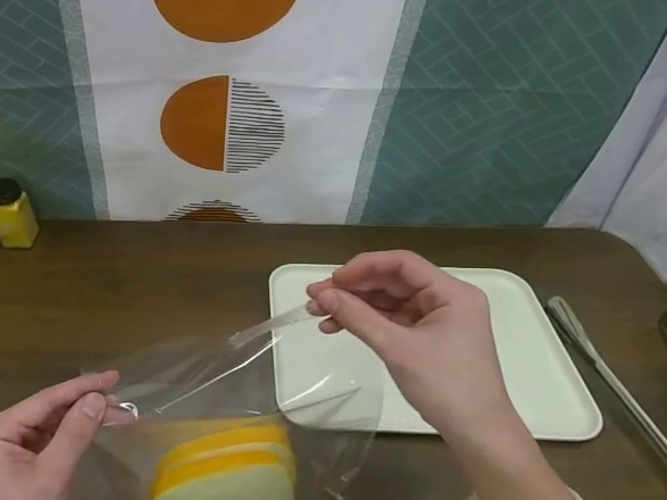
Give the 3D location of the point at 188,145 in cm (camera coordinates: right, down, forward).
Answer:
(-17.6, -14.3, 63.8)

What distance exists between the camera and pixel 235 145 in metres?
0.653

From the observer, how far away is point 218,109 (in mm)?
613

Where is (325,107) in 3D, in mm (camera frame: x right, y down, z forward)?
(-7, -184, 627)

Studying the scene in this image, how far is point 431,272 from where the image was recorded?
1.110 feet

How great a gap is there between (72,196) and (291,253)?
0.310 metres

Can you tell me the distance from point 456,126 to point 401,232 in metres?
0.192

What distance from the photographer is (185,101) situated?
1.961ft

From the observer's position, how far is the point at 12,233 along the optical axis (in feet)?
2.030

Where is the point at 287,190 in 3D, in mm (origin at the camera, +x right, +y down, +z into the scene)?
(-59, -87, 715)

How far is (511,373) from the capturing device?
25.12 inches

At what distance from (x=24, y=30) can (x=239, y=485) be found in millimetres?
485

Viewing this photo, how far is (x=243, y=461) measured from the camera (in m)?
0.394

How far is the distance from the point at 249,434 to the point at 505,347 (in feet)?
1.145

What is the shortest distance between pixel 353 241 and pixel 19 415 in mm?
543

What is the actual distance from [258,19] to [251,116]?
0.415ft

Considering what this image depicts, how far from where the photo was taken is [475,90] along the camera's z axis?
2.130ft

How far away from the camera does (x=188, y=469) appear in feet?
1.235

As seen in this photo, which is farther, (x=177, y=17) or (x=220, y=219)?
(x=220, y=219)
